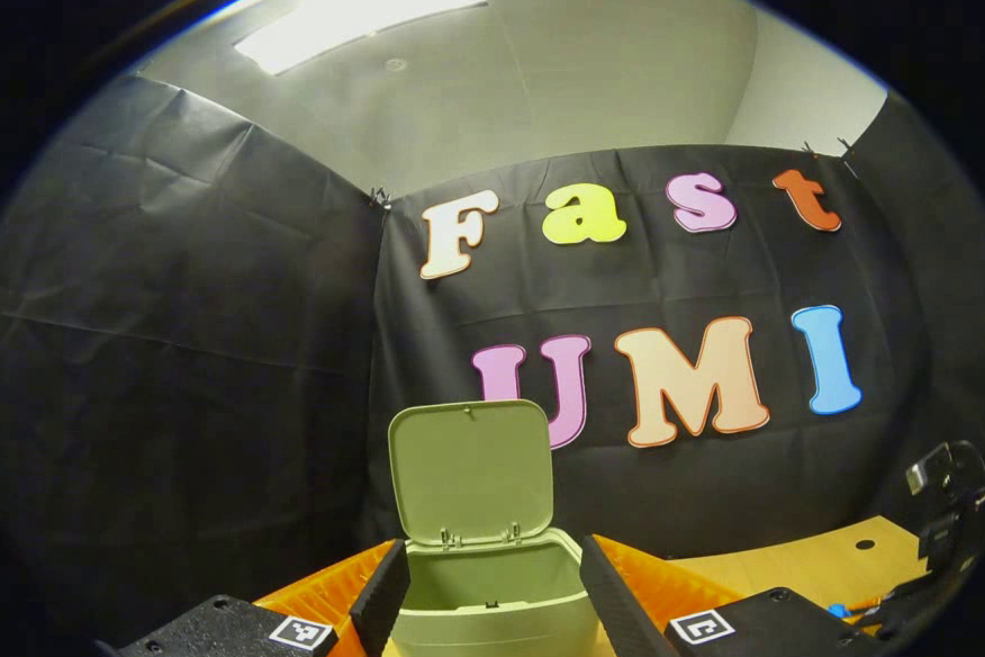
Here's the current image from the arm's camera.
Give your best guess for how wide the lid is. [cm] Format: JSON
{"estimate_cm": 19.3}
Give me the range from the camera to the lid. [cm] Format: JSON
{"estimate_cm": 41.5}
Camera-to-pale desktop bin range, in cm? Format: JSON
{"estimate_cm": 25.2}
